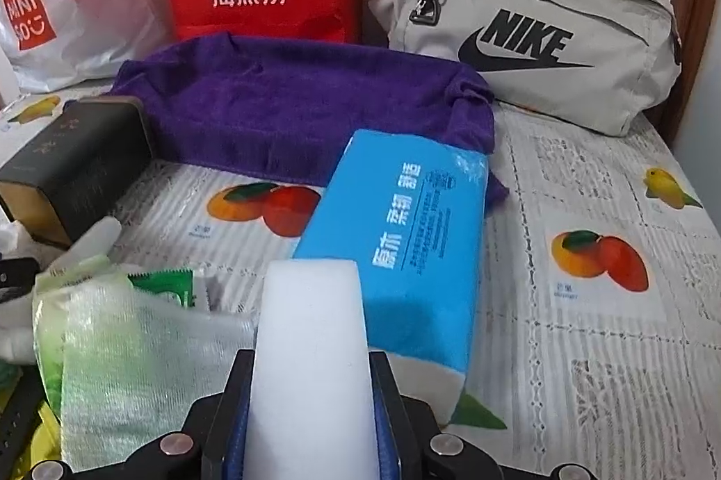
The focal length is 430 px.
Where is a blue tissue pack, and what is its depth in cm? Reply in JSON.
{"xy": [400, 206], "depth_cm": 20.9}
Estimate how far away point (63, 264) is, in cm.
22.1
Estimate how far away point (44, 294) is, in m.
0.188
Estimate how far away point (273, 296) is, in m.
0.124
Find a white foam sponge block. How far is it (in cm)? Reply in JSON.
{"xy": [311, 467], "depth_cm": 8.3}
